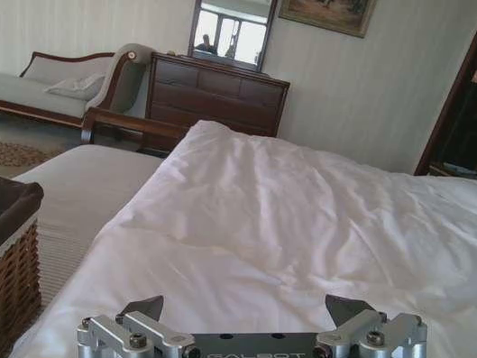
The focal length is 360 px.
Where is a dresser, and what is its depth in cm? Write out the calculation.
Position in the image: (191, 90)
Edges: (150, 84), (282, 111)
Size in pixels = √((282 - 150)² + (111 - 84)²) = 135 px
Physical size ≈ 113.1 cm
Distance from the camera = focal length × physical size / size in pixels = 360 × 113.1 / 135 = 301.6 cm
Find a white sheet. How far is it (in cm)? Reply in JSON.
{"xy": [247, 227], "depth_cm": 67.8}
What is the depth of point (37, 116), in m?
2.828
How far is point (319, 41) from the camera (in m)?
3.218
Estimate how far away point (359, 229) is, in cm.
77.8
